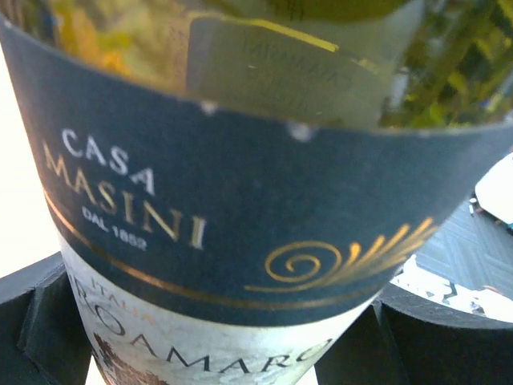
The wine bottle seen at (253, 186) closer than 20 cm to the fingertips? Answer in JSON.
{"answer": true}
